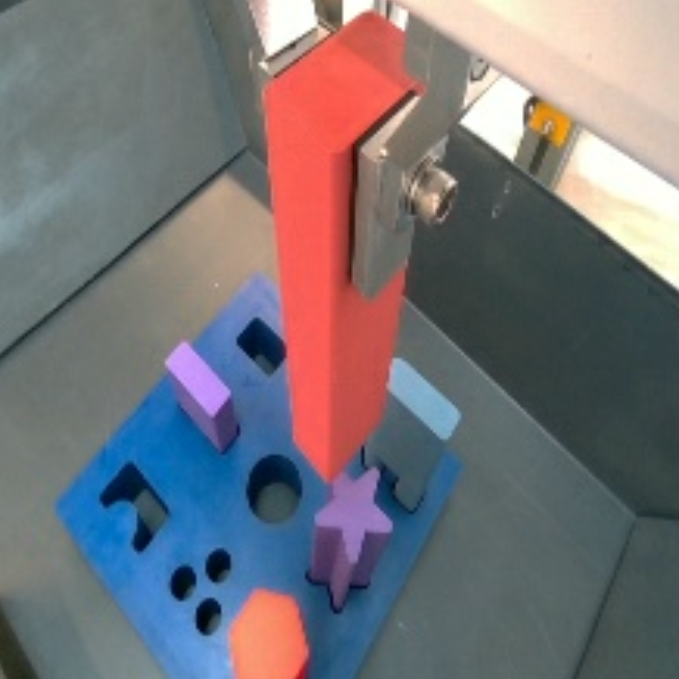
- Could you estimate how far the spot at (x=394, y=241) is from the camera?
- 5.4 in
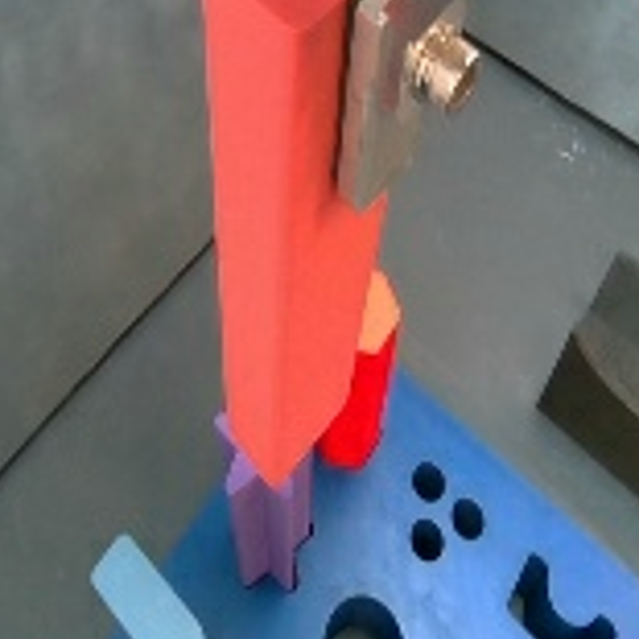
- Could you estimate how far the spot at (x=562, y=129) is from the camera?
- 23.3 in
